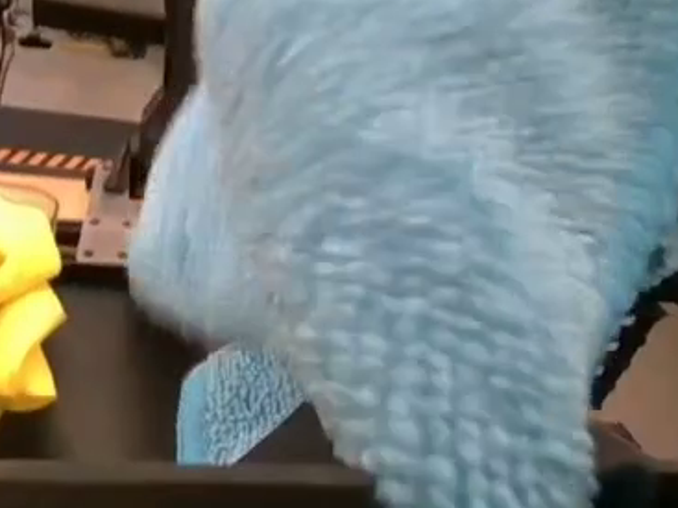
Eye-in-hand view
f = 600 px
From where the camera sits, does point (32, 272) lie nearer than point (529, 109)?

nope

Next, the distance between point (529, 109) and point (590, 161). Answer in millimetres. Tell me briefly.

I get 10 mm.

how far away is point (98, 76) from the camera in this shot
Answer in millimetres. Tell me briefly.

Roughly 2986 mm.

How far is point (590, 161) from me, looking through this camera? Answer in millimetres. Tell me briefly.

Point (590, 161) sits about 71 mm away.

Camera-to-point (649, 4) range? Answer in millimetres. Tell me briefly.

I'd estimate 72 mm.

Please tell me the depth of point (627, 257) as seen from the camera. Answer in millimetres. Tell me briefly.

Looks like 71 mm.

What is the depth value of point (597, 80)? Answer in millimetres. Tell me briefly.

About 71 mm from the camera.

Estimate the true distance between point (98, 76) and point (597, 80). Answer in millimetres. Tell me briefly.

It comes to 3276 mm.

